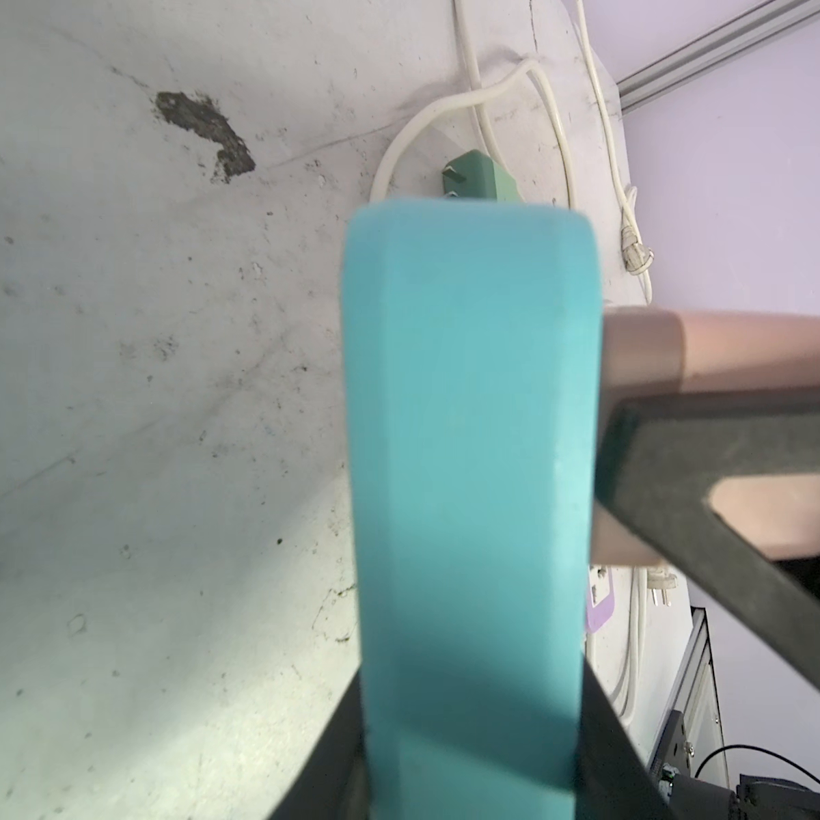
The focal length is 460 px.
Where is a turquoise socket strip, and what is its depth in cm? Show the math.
Position in the image: (471, 283)
Edges: (353, 510), (590, 510)
Apparent size = 590 - 353 = 237 px
Real size: about 3.0 cm
Distance = focal length * real size / apparent size = 460 * 3.0 / 237 = 5.8 cm
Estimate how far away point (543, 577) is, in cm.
6.0
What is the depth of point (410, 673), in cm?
6.2
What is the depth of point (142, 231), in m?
0.139
